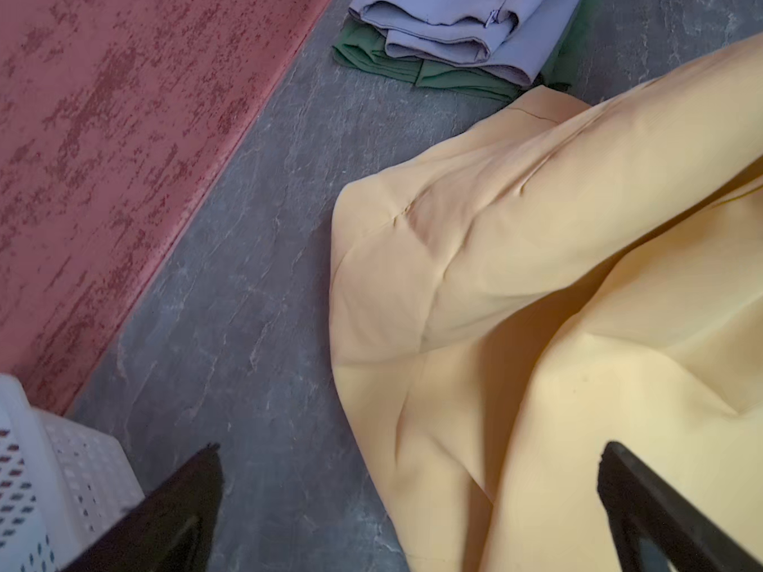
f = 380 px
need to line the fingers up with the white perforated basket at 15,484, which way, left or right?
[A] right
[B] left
B
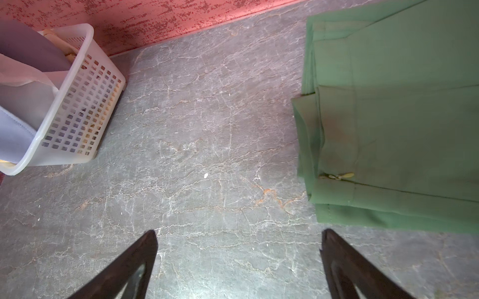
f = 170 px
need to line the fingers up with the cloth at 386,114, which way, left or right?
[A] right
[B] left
A
